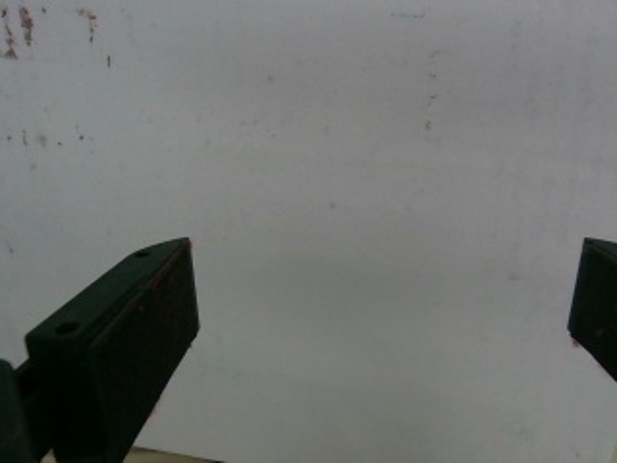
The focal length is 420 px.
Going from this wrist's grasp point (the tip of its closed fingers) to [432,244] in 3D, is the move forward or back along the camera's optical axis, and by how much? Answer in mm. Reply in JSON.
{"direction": "forward", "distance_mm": 101}

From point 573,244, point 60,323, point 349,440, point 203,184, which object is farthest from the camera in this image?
point 349,440

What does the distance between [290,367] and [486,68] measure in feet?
0.632

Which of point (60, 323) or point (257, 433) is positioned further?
point (257, 433)

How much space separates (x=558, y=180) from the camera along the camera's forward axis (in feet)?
0.624

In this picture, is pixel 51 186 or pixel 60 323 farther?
pixel 51 186

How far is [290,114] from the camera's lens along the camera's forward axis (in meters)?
0.209

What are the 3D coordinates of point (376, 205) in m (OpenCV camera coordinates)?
(0.035, -0.013, 0.213)

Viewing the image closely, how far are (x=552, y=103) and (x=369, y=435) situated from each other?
21.0 cm

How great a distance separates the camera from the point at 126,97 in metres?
0.223

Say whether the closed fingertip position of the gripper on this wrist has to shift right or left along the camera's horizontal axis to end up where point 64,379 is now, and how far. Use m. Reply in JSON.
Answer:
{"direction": "left", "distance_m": 0.052}

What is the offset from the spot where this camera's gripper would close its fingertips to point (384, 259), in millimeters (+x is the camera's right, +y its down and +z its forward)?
(23, 8, 109)

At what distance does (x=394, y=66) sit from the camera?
0.632 feet

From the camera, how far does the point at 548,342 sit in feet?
0.700

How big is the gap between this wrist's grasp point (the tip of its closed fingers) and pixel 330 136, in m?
0.111

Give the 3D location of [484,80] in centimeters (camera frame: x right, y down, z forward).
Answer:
(8.1, -7.0, 18.6)

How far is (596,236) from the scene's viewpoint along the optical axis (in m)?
0.193

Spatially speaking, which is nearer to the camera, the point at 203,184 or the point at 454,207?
the point at 454,207

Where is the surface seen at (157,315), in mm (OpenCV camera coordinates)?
(-27, 15, 78)

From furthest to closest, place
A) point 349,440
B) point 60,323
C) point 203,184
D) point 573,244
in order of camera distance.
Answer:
point 349,440
point 203,184
point 573,244
point 60,323

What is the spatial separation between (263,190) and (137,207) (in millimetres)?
74

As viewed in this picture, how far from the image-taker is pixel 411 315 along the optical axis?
0.226 meters

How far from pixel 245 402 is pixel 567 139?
0.233m

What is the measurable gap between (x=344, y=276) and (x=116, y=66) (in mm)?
159

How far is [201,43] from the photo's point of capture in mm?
208

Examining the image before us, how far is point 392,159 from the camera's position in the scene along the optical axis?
8.07 inches

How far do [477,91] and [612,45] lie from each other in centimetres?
5.9
